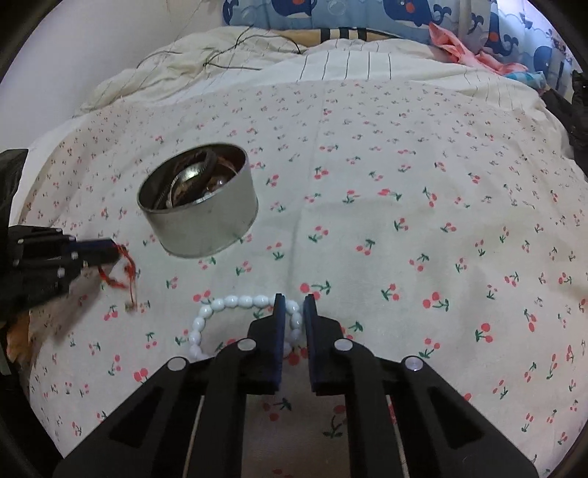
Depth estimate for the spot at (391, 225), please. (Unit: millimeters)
148
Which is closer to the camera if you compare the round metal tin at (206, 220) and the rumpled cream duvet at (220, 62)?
round metal tin
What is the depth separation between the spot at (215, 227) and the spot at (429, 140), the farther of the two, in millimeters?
52
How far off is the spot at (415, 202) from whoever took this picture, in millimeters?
154
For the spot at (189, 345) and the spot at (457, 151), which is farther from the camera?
spot at (457, 151)
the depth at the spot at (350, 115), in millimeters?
269
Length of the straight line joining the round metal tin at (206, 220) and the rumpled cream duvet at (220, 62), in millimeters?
772
